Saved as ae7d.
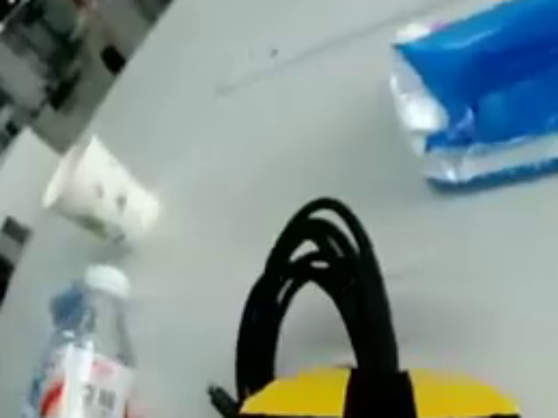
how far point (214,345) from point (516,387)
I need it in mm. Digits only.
155
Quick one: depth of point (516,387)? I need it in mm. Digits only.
125
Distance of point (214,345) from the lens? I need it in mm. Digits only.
234
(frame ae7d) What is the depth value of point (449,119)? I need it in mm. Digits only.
183
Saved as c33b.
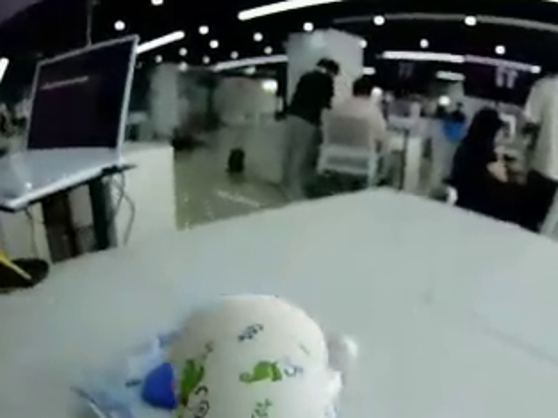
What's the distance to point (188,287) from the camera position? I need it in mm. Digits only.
485
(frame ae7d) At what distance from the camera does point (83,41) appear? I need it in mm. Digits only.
4558
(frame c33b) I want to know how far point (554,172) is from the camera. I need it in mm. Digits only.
1925
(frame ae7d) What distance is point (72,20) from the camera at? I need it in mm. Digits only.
4432
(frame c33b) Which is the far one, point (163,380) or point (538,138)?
point (538,138)
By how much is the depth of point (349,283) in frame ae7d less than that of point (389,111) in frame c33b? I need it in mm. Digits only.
3269
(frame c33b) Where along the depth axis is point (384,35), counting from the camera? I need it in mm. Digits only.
4890
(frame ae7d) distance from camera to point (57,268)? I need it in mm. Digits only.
481
